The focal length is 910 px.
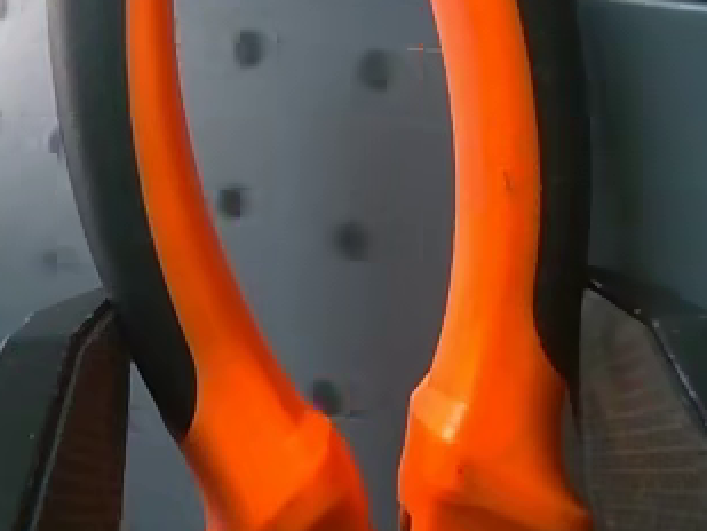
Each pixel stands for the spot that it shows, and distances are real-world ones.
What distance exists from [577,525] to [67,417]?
1.97 inches

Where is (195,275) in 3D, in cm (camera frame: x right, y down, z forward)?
(-1.5, 0.1, 8.5)

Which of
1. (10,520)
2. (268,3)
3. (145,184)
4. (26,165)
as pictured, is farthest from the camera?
(26,165)

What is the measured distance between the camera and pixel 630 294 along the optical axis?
0.09 metres

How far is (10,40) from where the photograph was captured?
0.18 meters

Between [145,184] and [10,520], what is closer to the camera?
[10,520]

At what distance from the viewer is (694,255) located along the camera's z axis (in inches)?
4.13

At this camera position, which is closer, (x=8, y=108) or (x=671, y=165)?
(x=671, y=165)

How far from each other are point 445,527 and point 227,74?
0.08m

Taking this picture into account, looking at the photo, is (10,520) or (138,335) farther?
(138,335)

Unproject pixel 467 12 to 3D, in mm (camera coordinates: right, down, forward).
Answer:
(11, -24, 86)

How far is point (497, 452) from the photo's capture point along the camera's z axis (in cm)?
8.8

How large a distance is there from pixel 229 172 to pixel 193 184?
5.7cm

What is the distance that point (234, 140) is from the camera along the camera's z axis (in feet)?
0.46

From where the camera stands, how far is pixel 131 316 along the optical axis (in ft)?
0.28

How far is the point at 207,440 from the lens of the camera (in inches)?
3.40

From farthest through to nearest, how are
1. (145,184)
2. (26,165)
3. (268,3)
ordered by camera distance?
(26,165) → (268,3) → (145,184)

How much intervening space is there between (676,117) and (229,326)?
0.06m

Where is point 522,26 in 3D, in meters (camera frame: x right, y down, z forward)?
(0.016, -0.022, 0.086)

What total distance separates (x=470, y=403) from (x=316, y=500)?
0.057 ft

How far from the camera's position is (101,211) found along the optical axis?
83mm

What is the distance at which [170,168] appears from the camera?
84 mm

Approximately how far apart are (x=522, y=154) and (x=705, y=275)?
3.1 cm
